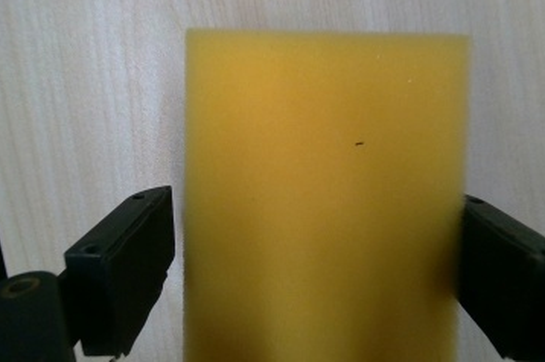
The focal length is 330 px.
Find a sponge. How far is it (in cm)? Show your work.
Position in the image: (326, 195)
Edges: (186, 195), (462, 198)
Size in the image = √((462 − 186)² + (198 − 195)²) = 276 px
Actual size ≈ 6.4 cm
Distance from the camera = focal length × actual size ÷ size in the image = 330 × 6.4 ÷ 276 = 7.7 cm
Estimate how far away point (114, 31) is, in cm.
11.3
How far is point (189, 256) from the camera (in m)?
0.080
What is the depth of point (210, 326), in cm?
7.8
